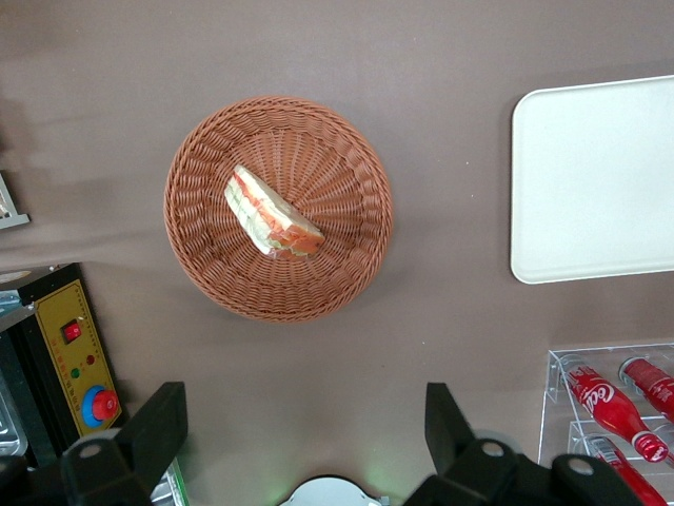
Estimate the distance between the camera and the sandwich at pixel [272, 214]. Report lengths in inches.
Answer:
roughly 18.3 in
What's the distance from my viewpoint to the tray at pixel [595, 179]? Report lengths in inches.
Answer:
roughly 21.9 in
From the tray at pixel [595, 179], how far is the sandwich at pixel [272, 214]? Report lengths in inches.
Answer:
roughly 17.3 in
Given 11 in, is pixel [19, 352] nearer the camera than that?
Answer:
nope
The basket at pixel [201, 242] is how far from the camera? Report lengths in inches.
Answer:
roughly 22.2 in
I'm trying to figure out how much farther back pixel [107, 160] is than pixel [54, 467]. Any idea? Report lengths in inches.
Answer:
roughly 17.9 in
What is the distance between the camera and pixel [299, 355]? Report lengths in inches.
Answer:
roughly 25.2 in
